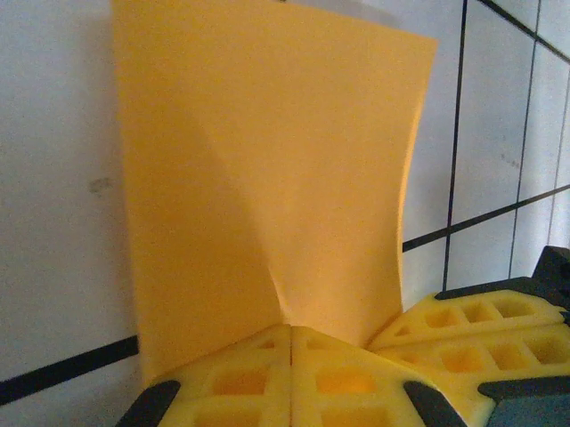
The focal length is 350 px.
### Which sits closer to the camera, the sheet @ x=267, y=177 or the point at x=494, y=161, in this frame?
sheet @ x=267, y=177

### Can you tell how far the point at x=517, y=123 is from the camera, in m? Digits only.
0.202

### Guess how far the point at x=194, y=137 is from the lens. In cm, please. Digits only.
6.8

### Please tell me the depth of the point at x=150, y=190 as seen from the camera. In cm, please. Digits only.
6.5

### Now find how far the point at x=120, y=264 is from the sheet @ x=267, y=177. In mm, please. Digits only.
36

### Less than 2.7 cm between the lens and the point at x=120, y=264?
no

